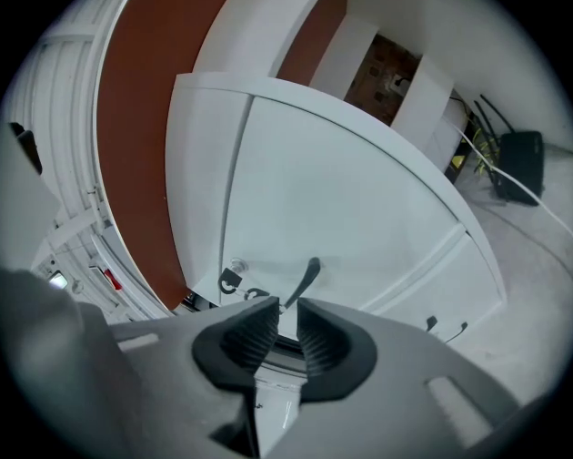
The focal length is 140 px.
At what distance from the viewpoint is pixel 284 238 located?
11.2cm

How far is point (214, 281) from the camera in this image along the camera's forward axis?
0.18 m

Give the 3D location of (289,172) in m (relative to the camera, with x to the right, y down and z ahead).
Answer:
(0.002, -0.036, 0.084)

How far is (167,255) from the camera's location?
15.5 centimetres

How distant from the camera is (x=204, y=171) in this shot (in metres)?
0.09

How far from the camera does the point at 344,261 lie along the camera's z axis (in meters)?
0.11

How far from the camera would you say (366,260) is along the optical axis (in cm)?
10.4

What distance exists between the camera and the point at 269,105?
0.208ft

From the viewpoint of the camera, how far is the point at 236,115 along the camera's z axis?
0.07 metres

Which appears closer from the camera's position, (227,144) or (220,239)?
(227,144)

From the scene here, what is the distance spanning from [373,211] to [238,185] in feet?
0.32

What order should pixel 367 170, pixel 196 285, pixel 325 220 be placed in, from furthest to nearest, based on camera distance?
pixel 196 285, pixel 325 220, pixel 367 170

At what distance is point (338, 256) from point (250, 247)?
79 mm

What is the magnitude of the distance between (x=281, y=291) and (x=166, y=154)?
0.18 m

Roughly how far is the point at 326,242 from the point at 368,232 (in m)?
0.03

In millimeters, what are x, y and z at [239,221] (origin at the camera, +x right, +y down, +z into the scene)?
(-40, -7, 113)

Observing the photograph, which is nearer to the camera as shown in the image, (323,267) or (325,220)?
(325,220)
